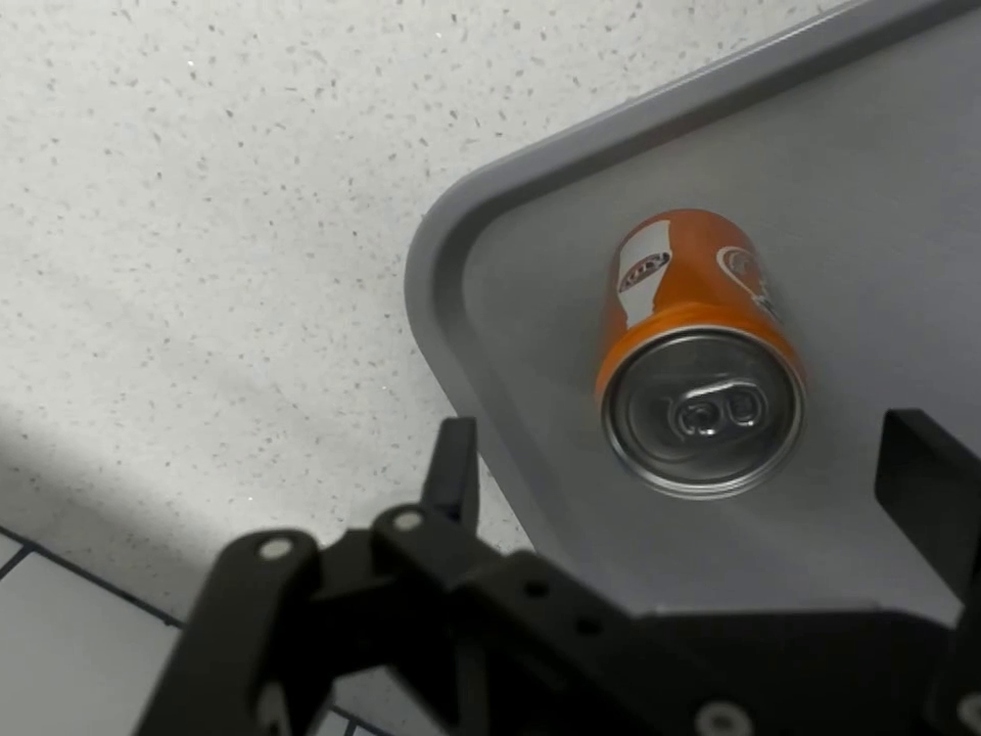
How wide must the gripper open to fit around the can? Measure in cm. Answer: 5.2 cm
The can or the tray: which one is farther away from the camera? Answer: the tray
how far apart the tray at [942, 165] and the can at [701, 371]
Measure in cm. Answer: 13.8 cm
